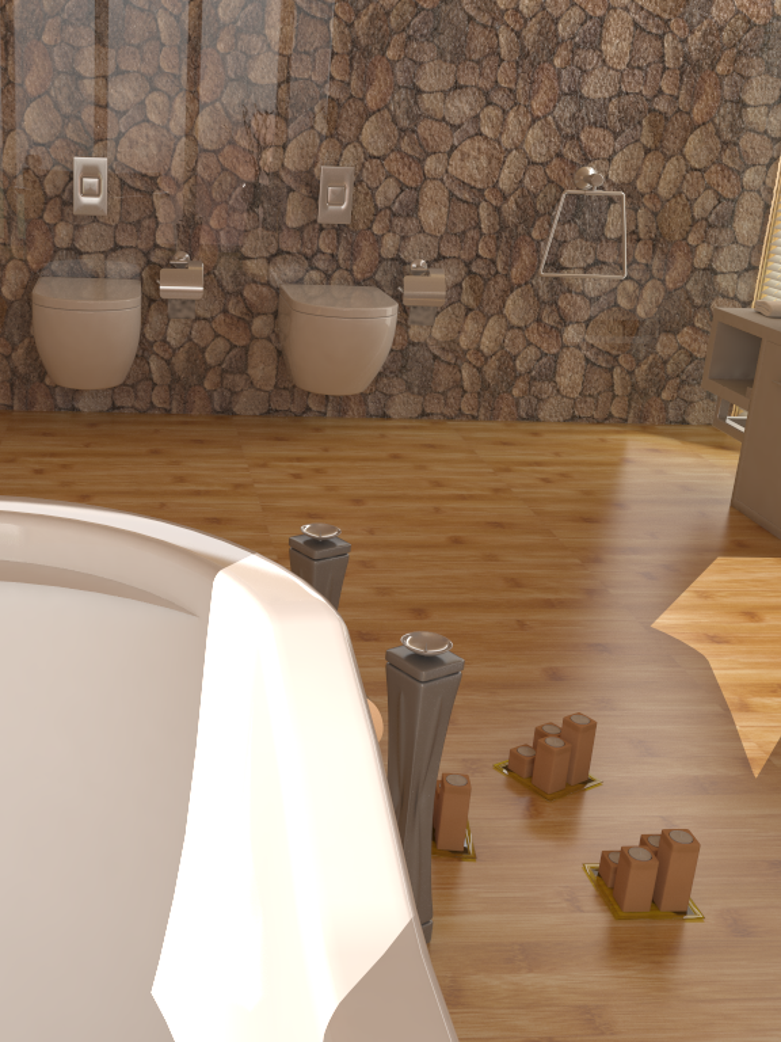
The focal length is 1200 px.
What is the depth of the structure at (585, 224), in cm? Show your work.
Edges: (583, 166), (583, 277)
True size ≈ 40.4 cm
Size in the image = 277 − 166 = 111 px
Depth = focal length × true size ÷ size in the image = 1200 × 40.4 ÷ 111 = 436.8 cm
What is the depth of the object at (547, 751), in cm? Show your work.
Edges: (493, 766), (590, 766)
True size ≈ 17.7 cm
Size in the image = 590 − 493 = 97 px
Depth = focal length × true size ÷ size in the image = 1200 × 17.7 ÷ 97 = 219.0 cm
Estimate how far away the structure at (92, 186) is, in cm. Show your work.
Edges: (90, 157), (90, 215)
True size ≈ 20.7 cm
Size in the image = 215 − 157 = 58 px
Depth = focal length × true size ÷ size in the image = 1200 × 20.7 ÷ 58 = 428.3 cm
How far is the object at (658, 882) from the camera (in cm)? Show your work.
Edges: (583, 868), (695, 868)
True size ≈ 17.5 cm
Size in the image = 695 − 583 = 112 px
Depth = focal length × true size ÷ size in the image = 1200 × 17.5 ÷ 112 = 187.5 cm
